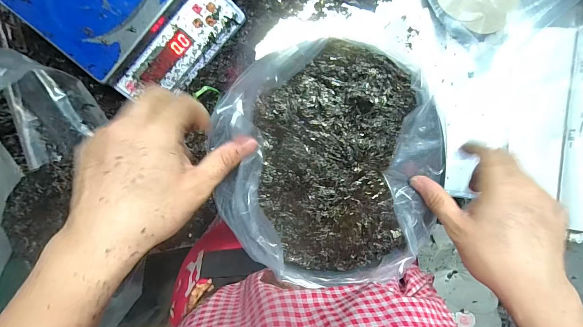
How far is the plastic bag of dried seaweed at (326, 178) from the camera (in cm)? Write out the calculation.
Edge pixels: (326, 36), (326, 286)
Actual size ≈ 22.4 cm
Size in the image = 286 − 36 = 250 px
Focal length ≈ 310 px
Depth = focal length × actual size / size in the image = 310 × 22.4 / 250 = 27.8 cm
